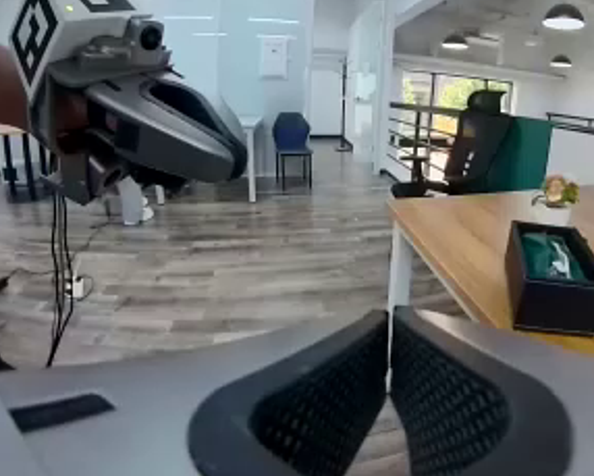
From the viewpoint of this photo, point (x=379, y=210) is 9.5 feet away.
The depth at the box located at (x=561, y=281) is 1.1 feet.
Of point (x=250, y=246) and point (x=576, y=136), the camera is closer to point (x=576, y=136).
Relative to the camera, point (x=480, y=202) sits at a depth of 2.7 feet.
A straight line from the box located at (x=561, y=281) to point (x=250, y=246) would be 7.1 feet long.
As the crow flies, point (x=582, y=94) to point (x=416, y=125) is 18.7 feet.
Point (x=410, y=11) sits 9.6 feet from the camera.
As for point (x=582, y=94) and point (x=416, y=125), the farther away is point (x=582, y=94).
